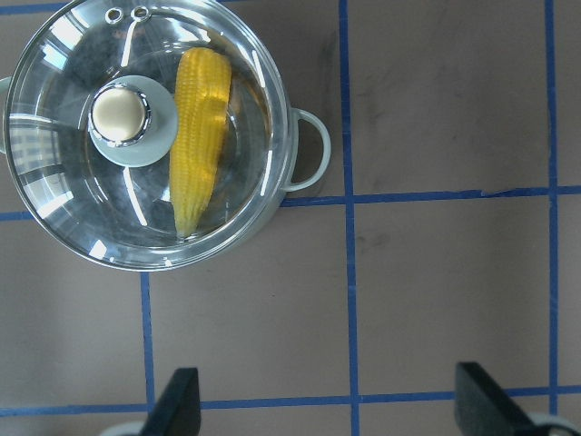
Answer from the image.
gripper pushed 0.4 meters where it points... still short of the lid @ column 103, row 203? no
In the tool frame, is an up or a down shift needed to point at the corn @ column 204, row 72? up
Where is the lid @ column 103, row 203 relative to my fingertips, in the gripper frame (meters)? left by 0.198 meters; up by 0.049 meters; forward by 0.258 meters
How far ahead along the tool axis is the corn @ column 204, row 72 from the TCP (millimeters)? 242 millimeters
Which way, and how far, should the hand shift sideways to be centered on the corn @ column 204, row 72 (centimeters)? left by 9.3 centimeters
